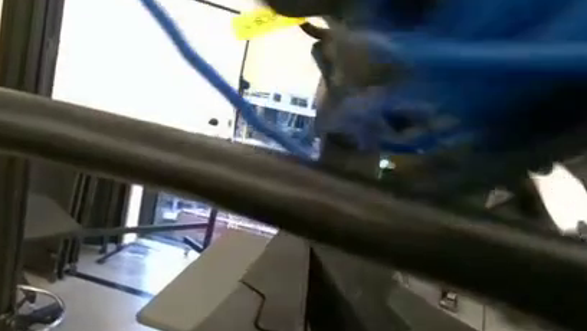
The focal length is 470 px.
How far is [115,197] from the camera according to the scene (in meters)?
2.883

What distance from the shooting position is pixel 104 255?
3005 mm

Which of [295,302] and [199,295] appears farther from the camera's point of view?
[199,295]

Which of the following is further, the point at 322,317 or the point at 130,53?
the point at 130,53

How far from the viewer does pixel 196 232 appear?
3.285 m

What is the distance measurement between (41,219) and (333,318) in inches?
81.43

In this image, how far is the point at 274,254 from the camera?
0.284 ft

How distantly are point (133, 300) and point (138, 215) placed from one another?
76.0cm

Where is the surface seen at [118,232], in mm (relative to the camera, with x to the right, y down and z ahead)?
(-1089, 417, 2827)

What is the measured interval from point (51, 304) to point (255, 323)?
95.67 inches

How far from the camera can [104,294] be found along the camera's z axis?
254.9 centimetres

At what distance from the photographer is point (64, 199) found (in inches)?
97.48

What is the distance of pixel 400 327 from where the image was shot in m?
0.062

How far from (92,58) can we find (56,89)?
250 mm

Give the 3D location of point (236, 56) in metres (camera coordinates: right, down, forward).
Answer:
(-0.368, -0.700, 2.976)

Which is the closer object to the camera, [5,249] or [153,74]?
[5,249]

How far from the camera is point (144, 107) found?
2.645 meters

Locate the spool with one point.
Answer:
(484,3)
